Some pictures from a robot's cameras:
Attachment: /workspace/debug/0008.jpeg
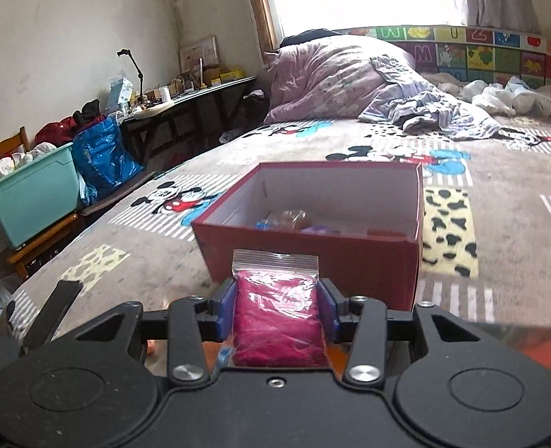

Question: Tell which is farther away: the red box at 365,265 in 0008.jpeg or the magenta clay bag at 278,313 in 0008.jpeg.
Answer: the red box

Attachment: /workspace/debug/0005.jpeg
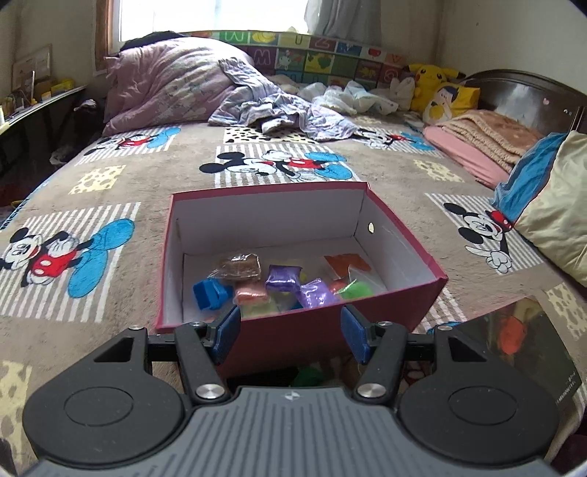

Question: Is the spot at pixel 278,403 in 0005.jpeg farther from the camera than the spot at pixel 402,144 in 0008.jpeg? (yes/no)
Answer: no

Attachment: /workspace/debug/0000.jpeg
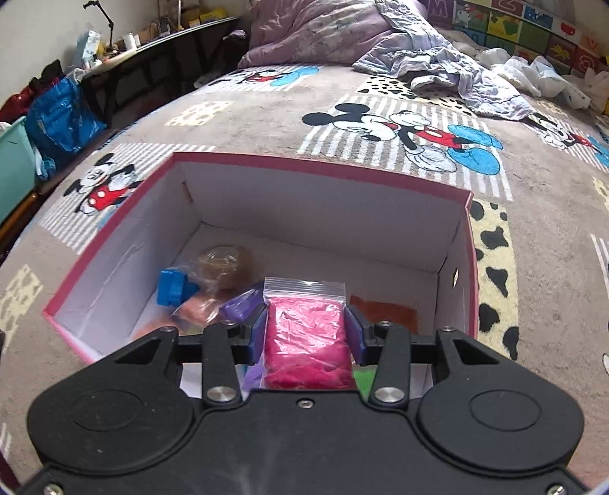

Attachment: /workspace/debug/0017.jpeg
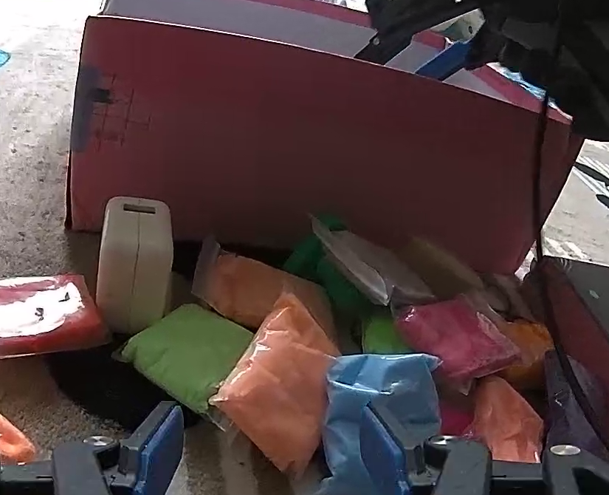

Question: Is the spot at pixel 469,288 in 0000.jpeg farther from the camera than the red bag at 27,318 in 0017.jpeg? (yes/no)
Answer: no

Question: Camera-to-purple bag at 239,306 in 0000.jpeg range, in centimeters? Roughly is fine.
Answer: approximately 21 cm

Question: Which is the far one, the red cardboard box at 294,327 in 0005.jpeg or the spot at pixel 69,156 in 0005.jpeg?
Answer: the spot at pixel 69,156 in 0005.jpeg

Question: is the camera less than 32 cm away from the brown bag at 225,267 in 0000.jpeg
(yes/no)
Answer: yes

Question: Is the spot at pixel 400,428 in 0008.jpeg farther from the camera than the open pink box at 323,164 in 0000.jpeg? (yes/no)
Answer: no

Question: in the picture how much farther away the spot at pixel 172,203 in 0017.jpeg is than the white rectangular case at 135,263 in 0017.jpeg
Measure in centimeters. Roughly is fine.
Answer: approximately 6 cm

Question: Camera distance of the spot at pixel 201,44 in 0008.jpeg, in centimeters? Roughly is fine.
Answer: approximately 191 cm

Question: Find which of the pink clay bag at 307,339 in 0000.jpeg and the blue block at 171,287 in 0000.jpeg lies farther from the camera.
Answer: the blue block

